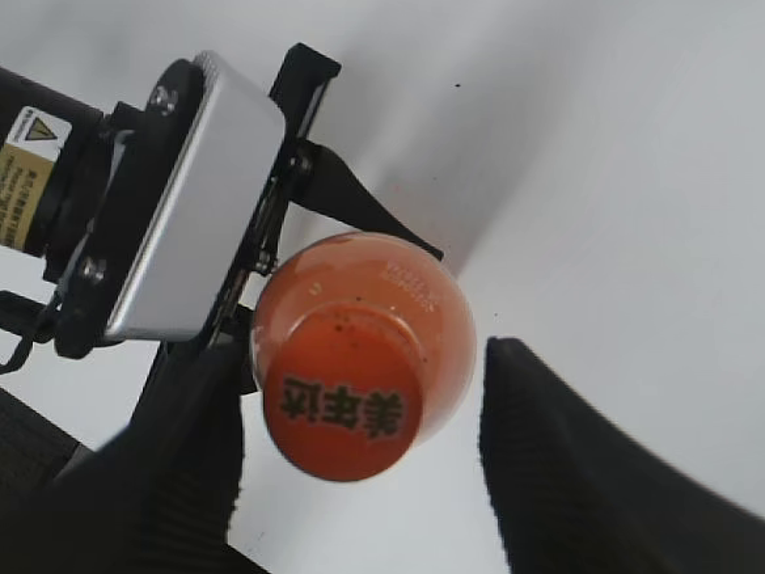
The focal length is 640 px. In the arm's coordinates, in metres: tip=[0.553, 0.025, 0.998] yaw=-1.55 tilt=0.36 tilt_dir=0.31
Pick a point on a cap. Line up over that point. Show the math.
Cap: pixel (347, 406)
Where the gripper would land: (363, 391)
Gap right in the picture ~ -0.002 m
Gap up in the picture ~ -0.001 m
Picture right, in the arm's axes = (cos(yaw), sin(yaw)) = (cos(-1.55), sin(-1.55)) = (0.021, -1.000)
Picture up, in the arm's axes = (-sin(yaw), cos(yaw)) = (1.000, 0.021)
Move = gap right * picture right + gap up * picture up = -0.002 * (0.021, -1.000) + (-0.001) * (1.000, 0.021) = (-0.001, 0.002) m
Goal = tip + move = (0.553, 0.025) + (-0.001, 0.002) = (0.552, 0.027) m
Length of the move = sqrt((-0.001)**2 + 0.002**2) = 0.002 m
Lined up before moving (within 0.02 m)? 0.002 < 0.02, so yes
